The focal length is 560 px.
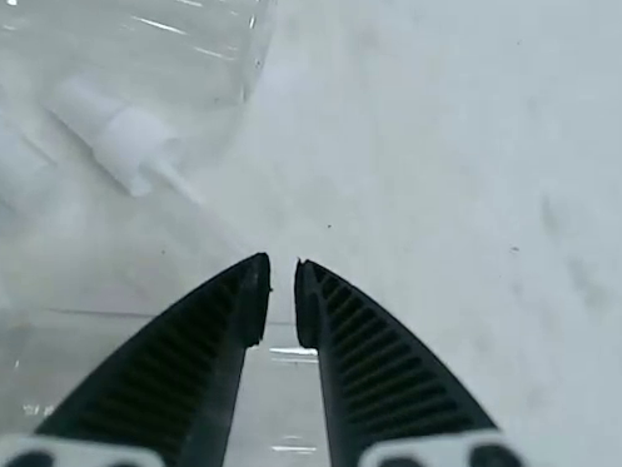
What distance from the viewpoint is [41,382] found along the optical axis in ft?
0.568

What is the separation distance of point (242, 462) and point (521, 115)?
157mm

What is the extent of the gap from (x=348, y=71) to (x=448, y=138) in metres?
0.045

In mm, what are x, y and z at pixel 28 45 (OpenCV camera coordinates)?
(-100, -67, 199)

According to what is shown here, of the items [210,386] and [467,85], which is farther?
[467,85]

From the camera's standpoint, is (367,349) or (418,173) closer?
(367,349)

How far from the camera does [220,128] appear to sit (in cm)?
19.9

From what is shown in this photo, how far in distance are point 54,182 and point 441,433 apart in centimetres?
15.4

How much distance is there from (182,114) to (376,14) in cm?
8.6

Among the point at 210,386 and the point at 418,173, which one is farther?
the point at 418,173

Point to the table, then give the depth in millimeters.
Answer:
(499, 103), 214 millimeters

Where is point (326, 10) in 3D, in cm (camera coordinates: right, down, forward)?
(0.6, -8.6, 21.6)

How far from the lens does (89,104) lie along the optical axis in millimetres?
192

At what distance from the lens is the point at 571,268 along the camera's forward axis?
0.200 metres

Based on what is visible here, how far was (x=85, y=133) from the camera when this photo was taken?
19.0cm

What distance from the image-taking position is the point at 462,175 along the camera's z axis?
0.670 feet

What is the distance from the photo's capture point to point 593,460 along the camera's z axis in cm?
18.4

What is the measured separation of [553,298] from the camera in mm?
197
